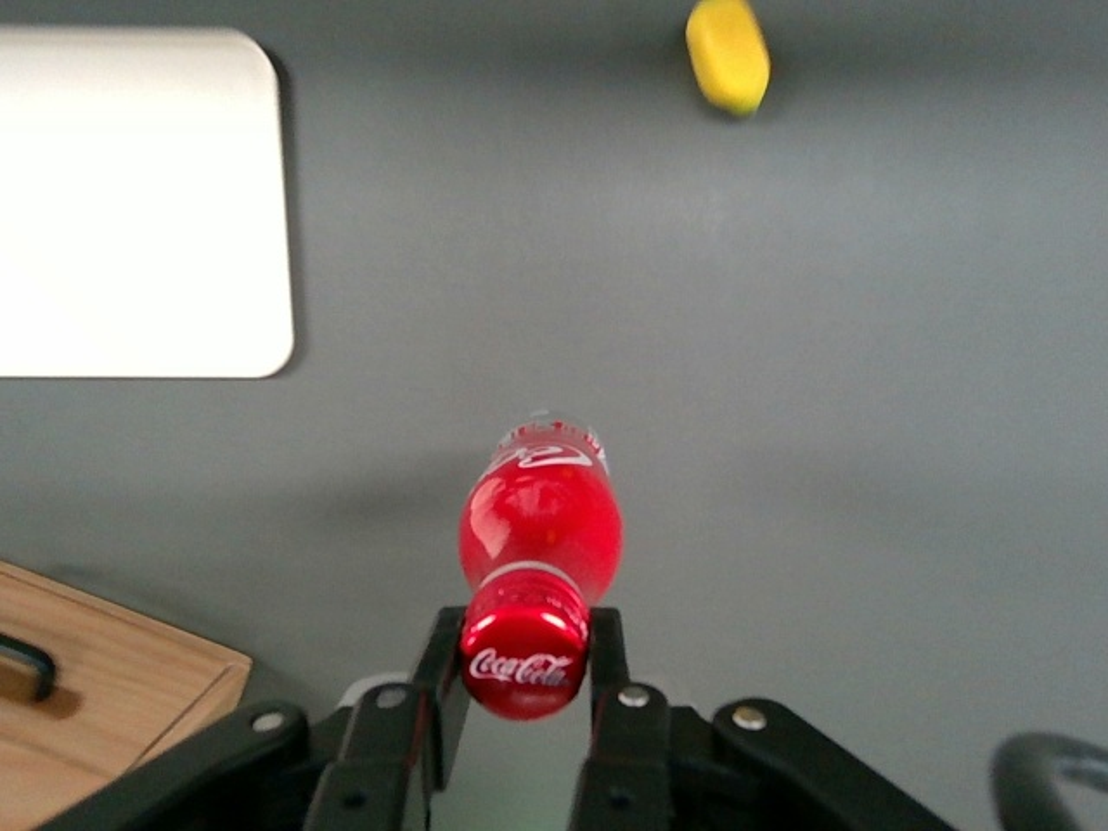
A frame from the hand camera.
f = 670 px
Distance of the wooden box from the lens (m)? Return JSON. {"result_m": 0.557}
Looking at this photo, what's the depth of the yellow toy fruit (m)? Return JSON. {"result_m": 0.496}
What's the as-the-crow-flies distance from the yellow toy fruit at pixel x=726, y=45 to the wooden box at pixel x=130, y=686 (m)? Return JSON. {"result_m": 0.705}
